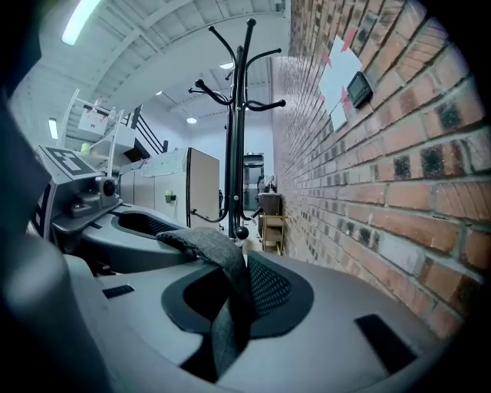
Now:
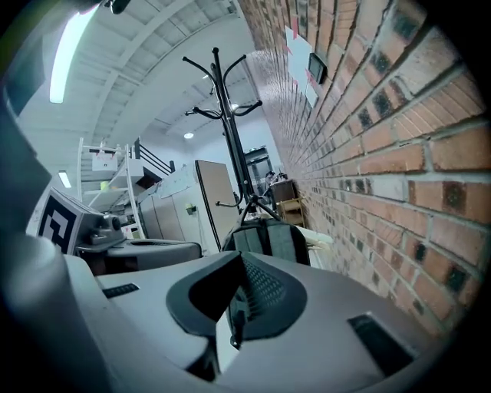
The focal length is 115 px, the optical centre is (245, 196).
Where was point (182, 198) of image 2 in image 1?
[164, 183]
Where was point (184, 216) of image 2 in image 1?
[161, 202]
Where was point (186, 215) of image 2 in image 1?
[163, 202]
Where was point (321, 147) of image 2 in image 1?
[329, 176]
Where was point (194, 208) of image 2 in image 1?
[173, 197]
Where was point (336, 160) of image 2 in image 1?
[343, 197]
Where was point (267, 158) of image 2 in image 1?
[261, 166]
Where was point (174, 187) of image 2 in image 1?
[159, 169]
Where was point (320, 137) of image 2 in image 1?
[331, 164]
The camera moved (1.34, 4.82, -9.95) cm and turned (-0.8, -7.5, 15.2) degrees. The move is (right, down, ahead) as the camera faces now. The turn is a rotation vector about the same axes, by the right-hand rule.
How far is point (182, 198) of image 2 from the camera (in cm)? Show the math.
Match in image 1: (164, 183)
Lens distortion: too large to triangulate
Estimated depth ≈ 204.3 cm
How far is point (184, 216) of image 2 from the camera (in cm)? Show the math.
Match in image 1: (161, 202)
Lens distortion: too large to triangulate
Estimated depth ≈ 209.2 cm
